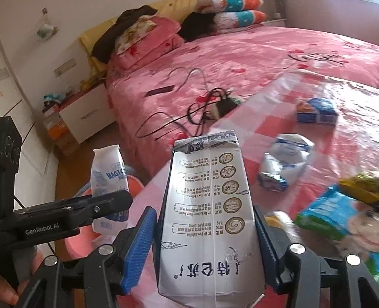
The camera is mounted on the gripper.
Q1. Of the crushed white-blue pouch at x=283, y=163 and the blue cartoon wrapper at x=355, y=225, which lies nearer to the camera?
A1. the blue cartoon wrapper

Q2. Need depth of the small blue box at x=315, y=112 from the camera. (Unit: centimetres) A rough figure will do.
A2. about 27 centimetres

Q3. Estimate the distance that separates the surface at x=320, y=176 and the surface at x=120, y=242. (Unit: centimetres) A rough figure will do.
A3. about 23 centimetres

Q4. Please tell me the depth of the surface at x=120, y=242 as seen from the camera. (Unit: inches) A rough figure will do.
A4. about 3 inches

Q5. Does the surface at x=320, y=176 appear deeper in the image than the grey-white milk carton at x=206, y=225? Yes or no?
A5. yes

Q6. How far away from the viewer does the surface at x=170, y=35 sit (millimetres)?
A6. about 1548 millimetres

